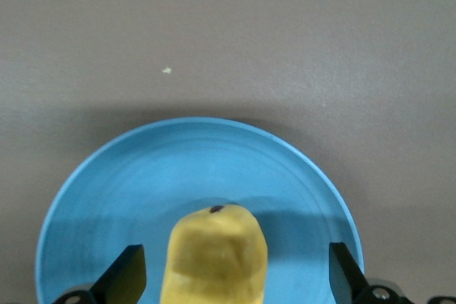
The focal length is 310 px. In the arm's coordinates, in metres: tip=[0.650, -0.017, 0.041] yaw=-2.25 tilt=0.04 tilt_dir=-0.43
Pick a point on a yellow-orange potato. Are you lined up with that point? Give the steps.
Yellow-orange potato: at (214, 269)
Going straight down, the gripper lands at: (237, 250)
Gap right in the image ≈ -0.012 m
Gap up in the image ≈ -0.007 m
Image right, in the arm's axes = (cos(yaw), sin(yaw)) = (cos(-2.25), sin(-2.25)) = (-0.628, -0.778)
Image up, in the arm's axes = (-sin(yaw), cos(yaw)) = (0.778, -0.628)
Move = gap right * image right + gap up * image up = -0.012 * (-0.628, -0.778) + (-0.007) * (0.778, -0.628) = (0.002, 0.014) m
New position = tip + move = (0.650, -0.017) + (0.002, 0.014) = (0.652, -0.003) m
Length of the move = sqrt(0.002^2 + 0.014^2) = 0.014 m
Lined up (within 0.02 m)? 0.014 < 0.02, so yes
